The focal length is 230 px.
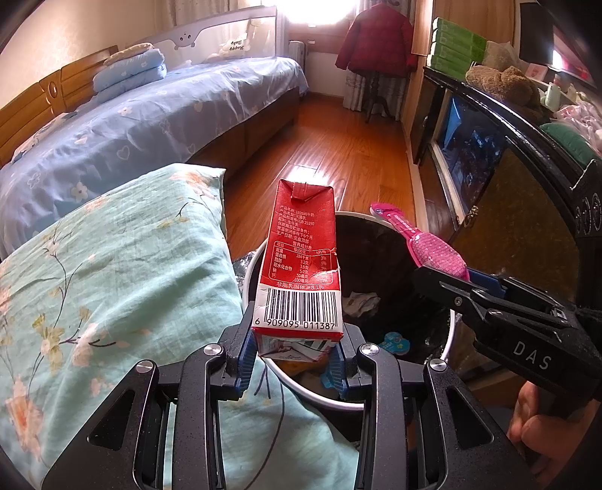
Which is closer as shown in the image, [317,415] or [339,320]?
[339,320]

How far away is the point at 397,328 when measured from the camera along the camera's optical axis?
0.250m

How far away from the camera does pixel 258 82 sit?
2.847 feet

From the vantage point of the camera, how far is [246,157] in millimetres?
1074

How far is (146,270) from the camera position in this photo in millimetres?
180

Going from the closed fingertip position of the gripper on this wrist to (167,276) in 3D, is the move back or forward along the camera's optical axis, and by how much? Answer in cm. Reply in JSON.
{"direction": "forward", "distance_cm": 4.2}

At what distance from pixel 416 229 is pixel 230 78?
0.945m

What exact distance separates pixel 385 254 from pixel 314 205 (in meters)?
0.186

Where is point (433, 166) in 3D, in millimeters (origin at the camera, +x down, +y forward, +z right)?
(-327, 768, 578)

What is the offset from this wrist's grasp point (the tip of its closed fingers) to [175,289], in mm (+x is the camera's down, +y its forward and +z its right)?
(-2, 35, -90)

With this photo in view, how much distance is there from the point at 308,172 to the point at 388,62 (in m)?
1.245

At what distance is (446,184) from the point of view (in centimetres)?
63.3

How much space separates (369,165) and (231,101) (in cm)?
82.9

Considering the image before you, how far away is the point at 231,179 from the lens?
3.511 feet

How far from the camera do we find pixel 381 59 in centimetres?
126.0

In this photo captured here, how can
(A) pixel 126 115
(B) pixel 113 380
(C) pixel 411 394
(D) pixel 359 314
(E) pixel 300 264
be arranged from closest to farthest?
(C) pixel 411 394 → (E) pixel 300 264 → (B) pixel 113 380 → (D) pixel 359 314 → (A) pixel 126 115

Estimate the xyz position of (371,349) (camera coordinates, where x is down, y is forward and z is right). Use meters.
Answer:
(0.037, 0.076, 0.030)

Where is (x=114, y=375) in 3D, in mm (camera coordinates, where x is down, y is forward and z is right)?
(96, 118, -132)

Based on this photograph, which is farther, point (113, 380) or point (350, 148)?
point (350, 148)

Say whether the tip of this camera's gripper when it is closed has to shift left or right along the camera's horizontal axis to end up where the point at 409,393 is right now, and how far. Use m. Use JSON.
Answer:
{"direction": "right", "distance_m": 0.043}

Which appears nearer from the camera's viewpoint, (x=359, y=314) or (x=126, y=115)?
(x=359, y=314)

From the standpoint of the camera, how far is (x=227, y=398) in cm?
6.6

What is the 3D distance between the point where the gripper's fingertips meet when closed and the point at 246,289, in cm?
6.6

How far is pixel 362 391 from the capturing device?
0.211 feet

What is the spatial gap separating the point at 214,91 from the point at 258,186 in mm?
490

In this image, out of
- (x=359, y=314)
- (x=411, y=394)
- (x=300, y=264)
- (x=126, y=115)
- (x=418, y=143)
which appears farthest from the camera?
(x=418, y=143)
